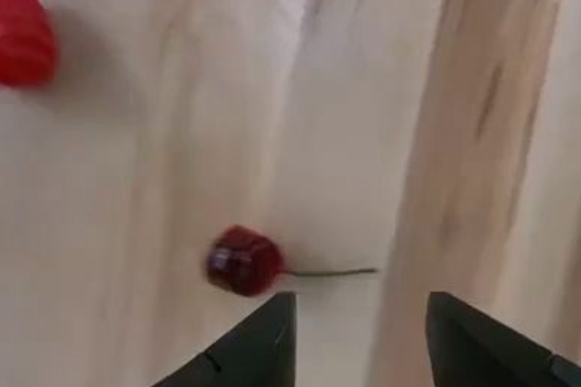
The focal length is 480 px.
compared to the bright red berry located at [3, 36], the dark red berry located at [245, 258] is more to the right in this shot.
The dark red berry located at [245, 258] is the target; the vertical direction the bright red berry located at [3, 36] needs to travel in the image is down.
